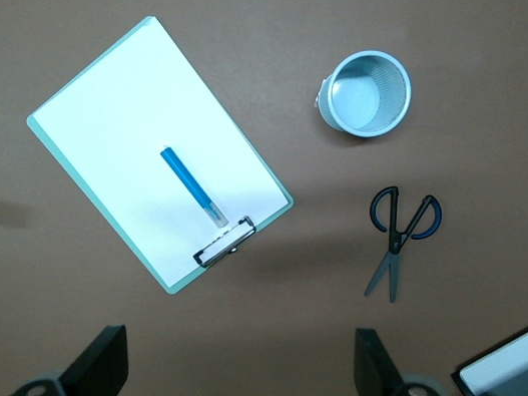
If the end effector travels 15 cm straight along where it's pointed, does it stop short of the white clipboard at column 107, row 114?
Yes
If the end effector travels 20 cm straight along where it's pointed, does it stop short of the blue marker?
Yes
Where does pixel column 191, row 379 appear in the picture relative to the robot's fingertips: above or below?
Below
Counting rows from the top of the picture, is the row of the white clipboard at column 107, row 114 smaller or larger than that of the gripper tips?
Smaller
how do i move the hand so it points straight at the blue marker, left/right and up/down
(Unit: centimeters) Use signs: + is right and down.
[-8.9, -3.5]
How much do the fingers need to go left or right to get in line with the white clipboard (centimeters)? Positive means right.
-20.1
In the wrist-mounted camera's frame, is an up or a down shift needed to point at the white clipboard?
up
